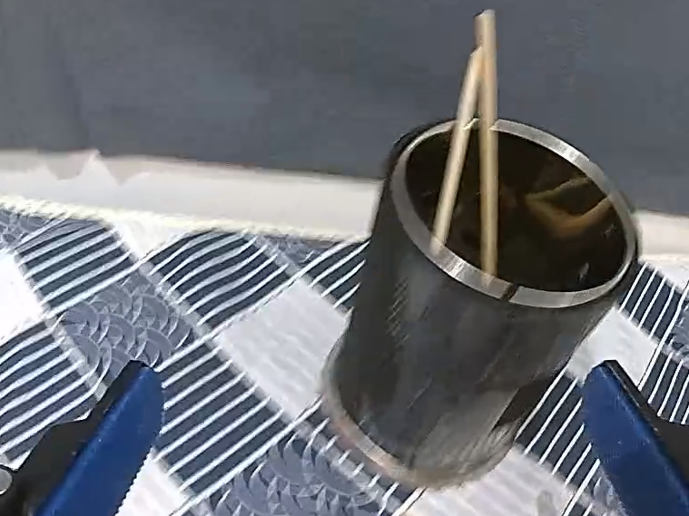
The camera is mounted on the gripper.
<question>Find the true width of the black metal utensil cup.</question>
<answer>8.9 cm</answer>
<question>Identify the one closer to the camera: the blue checked tablecloth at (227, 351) or the black metal utensil cup.</question>
<answer>the black metal utensil cup</answer>
